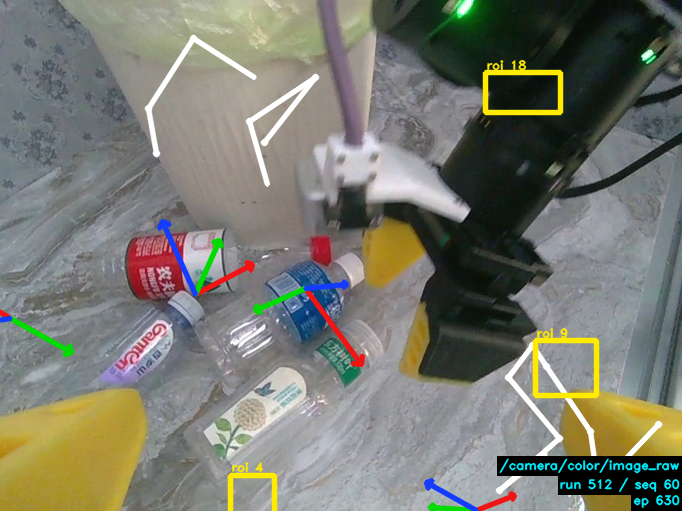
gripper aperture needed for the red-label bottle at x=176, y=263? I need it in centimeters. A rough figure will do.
6

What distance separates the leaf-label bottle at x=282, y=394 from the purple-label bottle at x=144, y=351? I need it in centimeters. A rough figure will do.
13

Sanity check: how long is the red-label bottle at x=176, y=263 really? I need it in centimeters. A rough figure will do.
10

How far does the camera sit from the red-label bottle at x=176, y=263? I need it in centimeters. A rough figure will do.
38

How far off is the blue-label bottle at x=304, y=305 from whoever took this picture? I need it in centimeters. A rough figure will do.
35

